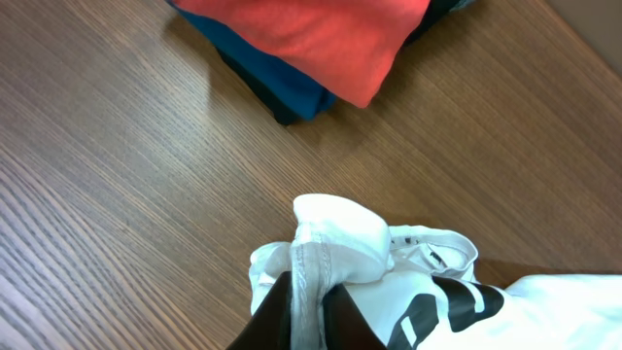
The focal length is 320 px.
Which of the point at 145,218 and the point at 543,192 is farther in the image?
the point at 543,192

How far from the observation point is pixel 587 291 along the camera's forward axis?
315 millimetres

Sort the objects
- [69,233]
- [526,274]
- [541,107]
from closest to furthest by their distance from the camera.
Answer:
1. [69,233]
2. [526,274]
3. [541,107]

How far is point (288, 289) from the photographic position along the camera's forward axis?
8.0cm

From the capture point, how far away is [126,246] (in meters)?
0.27

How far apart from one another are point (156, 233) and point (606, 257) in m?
0.46

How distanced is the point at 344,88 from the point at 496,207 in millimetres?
212

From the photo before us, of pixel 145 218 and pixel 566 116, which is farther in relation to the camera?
pixel 566 116

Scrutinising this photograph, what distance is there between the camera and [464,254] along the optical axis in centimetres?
30.3

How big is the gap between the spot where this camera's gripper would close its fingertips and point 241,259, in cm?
19.8

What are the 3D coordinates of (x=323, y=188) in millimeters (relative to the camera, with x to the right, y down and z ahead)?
(11, 12, 298)

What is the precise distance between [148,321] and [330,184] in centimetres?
19.6

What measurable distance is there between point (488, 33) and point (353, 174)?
225 mm

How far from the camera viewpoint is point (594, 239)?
0.34 m

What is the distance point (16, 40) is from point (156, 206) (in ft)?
0.62

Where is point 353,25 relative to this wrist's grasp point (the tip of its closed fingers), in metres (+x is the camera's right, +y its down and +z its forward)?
(0.028, -0.130, 0.106)

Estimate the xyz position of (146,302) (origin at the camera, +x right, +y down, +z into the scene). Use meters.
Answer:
(-0.139, 0.107, 0.263)

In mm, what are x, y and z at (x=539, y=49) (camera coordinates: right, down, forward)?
(260, -144, 354)

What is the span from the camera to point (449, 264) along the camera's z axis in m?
0.30

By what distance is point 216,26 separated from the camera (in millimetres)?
228

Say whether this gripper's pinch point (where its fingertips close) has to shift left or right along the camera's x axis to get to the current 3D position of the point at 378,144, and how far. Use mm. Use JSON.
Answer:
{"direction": "right", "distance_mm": 67}

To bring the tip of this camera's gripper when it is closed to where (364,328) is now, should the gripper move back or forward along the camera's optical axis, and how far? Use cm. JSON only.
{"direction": "back", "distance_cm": 3.3}

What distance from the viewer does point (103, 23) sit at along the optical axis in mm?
285

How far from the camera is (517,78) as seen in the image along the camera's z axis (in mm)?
345

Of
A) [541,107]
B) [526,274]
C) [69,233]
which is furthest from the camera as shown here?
[541,107]

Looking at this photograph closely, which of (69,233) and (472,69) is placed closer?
(69,233)

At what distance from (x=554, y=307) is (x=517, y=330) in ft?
0.16
